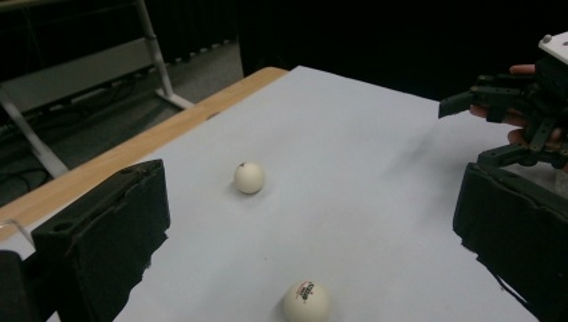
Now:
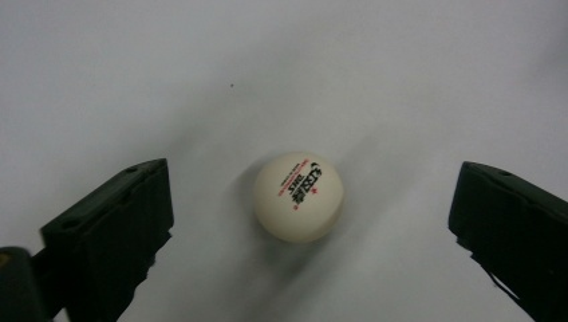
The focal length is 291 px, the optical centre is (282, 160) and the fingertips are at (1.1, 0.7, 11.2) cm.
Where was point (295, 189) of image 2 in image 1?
[303, 294]
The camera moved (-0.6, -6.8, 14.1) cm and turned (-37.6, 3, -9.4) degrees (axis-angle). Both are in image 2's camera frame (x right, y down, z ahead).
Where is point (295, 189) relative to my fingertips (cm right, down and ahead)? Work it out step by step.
Same point in image 1: (303, 294)
Lens distortion: small
Without the rotation = (303, 294) rotated by (37.6, -3, 9.4) degrees = (281, 94)
Parallax in y = 94 − 189 = -95 px
Pixels from centre = 94 − 160 = -66 px
Depth = (focal length × move down − pixels from centre × move ahead) ÷ parallax = (291 × (-6.8) − (-66) × 14.1) ÷ (-95) = (-1978.8 − (-930.6)) ÷ (-95) = -1048.2 ÷ (-95) = 11.0 cm
Right of the camera = (x − centre x) × depth ÷ focal length = (295 − 282) × 11.0 ÷ 291 = 0.5 cm
Down from the camera = (y − centre y) × depth ÷ focal length = (189 − 160) × 11.0 ÷ 291 = 1.1 cm
Offset = (right, down, depth) − fingertips = (0.5, 1.1, 11.0) − (1.1, 0.7, 11.2) = (-0.6, 0.4, -0.2) cm
Between the fingers? yes
